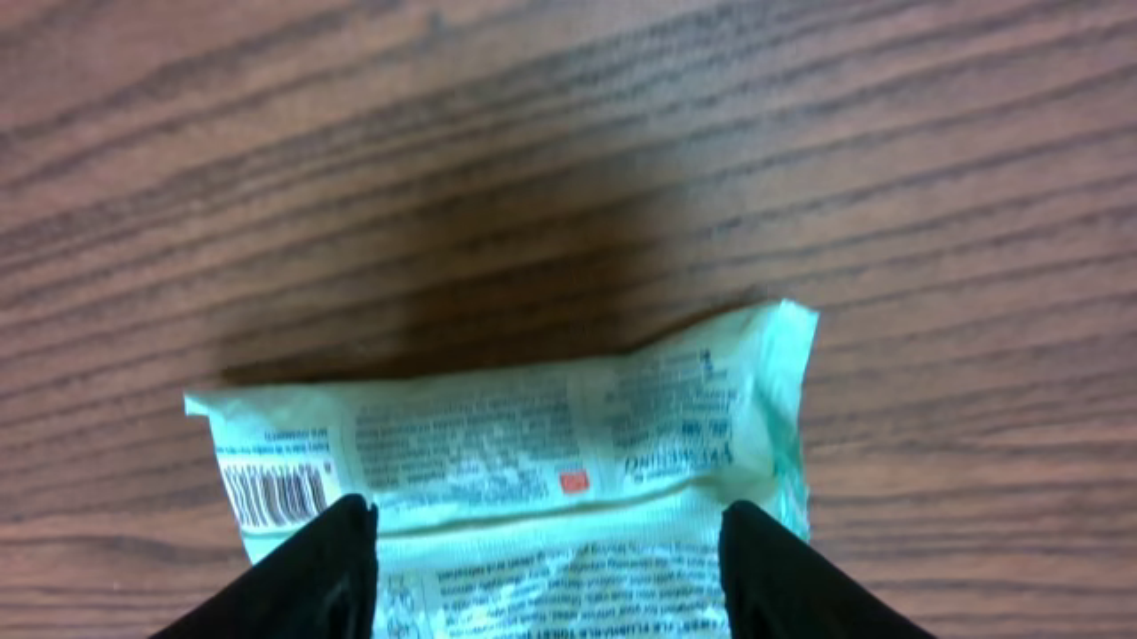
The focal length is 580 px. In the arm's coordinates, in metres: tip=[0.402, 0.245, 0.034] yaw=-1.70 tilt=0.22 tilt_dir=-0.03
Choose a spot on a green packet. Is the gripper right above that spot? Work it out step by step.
Green packet: pixel (551, 476)
Going straight down, the gripper lands at: (563, 494)
Error right in the picture ≈ -0.002 m
Error up in the picture ≈ 0.004 m
Picture right, in the arm's axes = (cos(yaw), sin(yaw)) = (cos(-1.70), sin(-1.70)) = (-0.129, -0.992)
Picture up, in the arm's axes = (-sin(yaw), cos(yaw)) = (0.992, -0.129)
Move = error right · picture right + error up · picture up = -0.002 · (-0.129, -0.992) + 0.004 · (0.992, -0.129) = (0.004, 0.001) m
Target = tip + move = (0.402, 0.245) + (0.004, 0.001) = (0.406, 0.246) m
Length of the move = √(0.004² + 0.001²) = 0.004 m
Lined up (within 0.02 m)? 0.004 < 0.02, so yes
